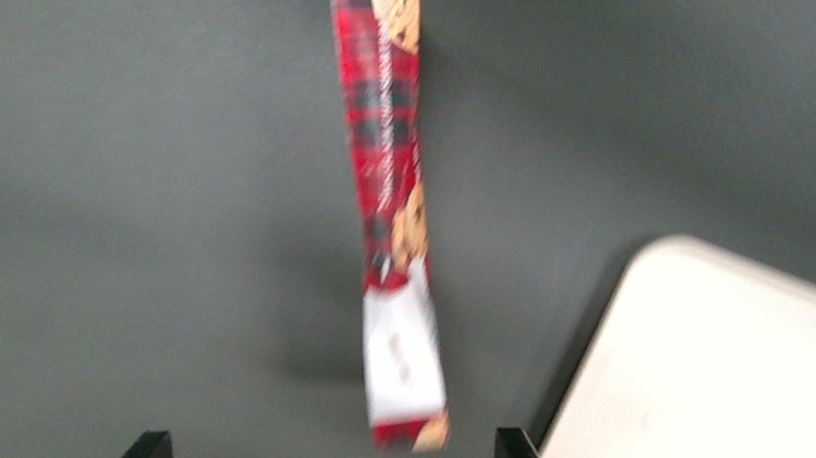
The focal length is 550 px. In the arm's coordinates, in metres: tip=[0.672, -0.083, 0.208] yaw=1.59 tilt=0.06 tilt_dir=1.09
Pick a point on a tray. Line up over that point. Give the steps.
Tray: pixel (707, 390)
Going straight down, the gripper lands at: (332, 274)
Offset right in the picture ≈ 0.268 m
Offset up in the picture ≈ -0.092 m
Picture right, in the arm's axes = (cos(yaw), sin(yaw)) = (cos(1.59), sin(1.59)) = (-0.019, 1.000)
Picture up, in the arm's axes = (-sin(yaw), cos(yaw)) = (-1.000, -0.019)
Move = offset right × picture right + offset up × picture up = 0.268 × (-0.019, 1.000) + (-0.092) × (-1.000, -0.019) = (0.087, 0.270) m
New position = tip + move = (0.672, -0.083) + (0.087, 0.270) = (0.759, 0.187) m
Length of the move = √(0.087² + 0.270²) = 0.284 m
Lined up to begin with (within 0.02 m)? 0.284 ≥ 0.02, so no
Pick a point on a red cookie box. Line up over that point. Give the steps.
Red cookie box: pixel (392, 234)
Going straight down, the gripper lands at: (332, 274)
Offset right in the picture ≈ 0.031 m
Offset up in the picture ≈ 0.040 m
Picture right, in the arm's axes = (cos(yaw), sin(yaw)) = (cos(1.59), sin(1.59)) = (-0.019, 1.000)
Picture up, in the arm's axes = (-sin(yaw), cos(yaw)) = (-1.000, -0.019)
Move = offset right × picture right + offset up × picture up = 0.031 × (-0.019, 1.000) + 0.040 × (-1.000, -0.019) = (-0.041, 0.030) m
New position = tip + move = (0.672, -0.083) + (-0.041, 0.030) = (0.631, -0.053) m
Length of the move = √((-0.041)² + 0.030²) = 0.051 m
Lined up to begin with (within 0.02 m)? 0.051 ≥ 0.02, so no
